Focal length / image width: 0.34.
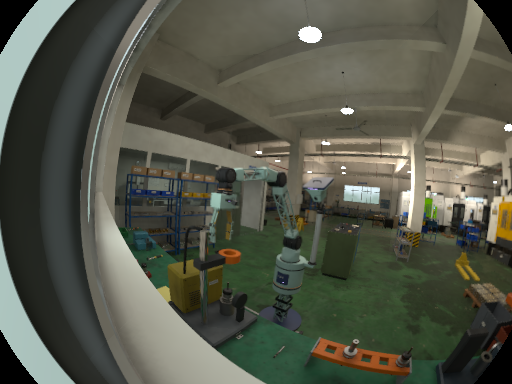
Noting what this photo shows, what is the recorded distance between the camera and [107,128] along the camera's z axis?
1596mm

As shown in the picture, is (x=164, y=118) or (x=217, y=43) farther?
(x=164, y=118)

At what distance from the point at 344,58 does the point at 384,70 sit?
117.4 centimetres

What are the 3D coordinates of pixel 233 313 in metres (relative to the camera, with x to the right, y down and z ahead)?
(-0.134, 0.725, 0.865)

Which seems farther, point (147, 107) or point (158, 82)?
point (147, 107)

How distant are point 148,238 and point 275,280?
149.0 centimetres

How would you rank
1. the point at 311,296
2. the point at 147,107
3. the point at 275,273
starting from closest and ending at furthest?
the point at 275,273 < the point at 311,296 < the point at 147,107

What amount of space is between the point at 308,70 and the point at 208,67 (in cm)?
277.5

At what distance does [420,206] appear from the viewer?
473.4cm

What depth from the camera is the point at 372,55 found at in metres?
2.540

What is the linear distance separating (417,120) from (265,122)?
5901 millimetres

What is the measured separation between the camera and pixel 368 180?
1325.8 cm

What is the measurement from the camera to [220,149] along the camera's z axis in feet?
16.791

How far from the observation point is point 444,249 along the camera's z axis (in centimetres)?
384.9

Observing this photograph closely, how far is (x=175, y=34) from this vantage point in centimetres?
254.7

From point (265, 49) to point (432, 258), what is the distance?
7877 mm

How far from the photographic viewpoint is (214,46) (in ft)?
10.309

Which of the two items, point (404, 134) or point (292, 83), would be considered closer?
point (292, 83)

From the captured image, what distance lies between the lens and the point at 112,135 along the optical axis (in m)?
2.293

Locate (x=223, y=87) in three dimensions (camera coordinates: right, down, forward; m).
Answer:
(-0.950, -3.053, 4.431)

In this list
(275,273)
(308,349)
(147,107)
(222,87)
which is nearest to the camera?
(308,349)

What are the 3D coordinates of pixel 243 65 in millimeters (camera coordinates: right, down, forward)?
(-322, -3256, 3685)

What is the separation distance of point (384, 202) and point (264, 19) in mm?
15271
